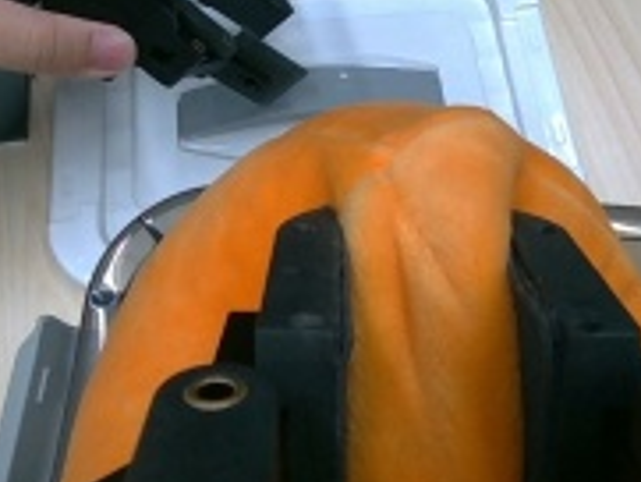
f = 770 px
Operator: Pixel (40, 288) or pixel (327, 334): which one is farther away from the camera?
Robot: pixel (40, 288)
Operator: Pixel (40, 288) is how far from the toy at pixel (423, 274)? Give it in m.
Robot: 0.288m
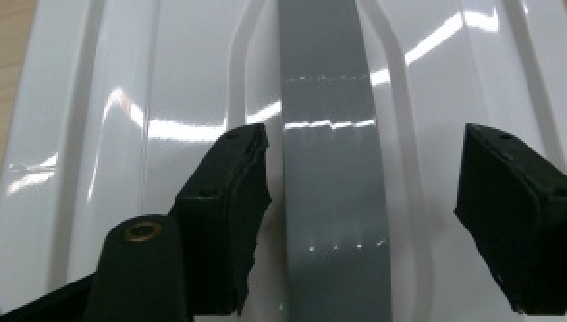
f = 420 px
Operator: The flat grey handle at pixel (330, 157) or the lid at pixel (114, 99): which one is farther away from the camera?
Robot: the lid
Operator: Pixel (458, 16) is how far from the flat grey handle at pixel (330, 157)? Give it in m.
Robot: 0.077m
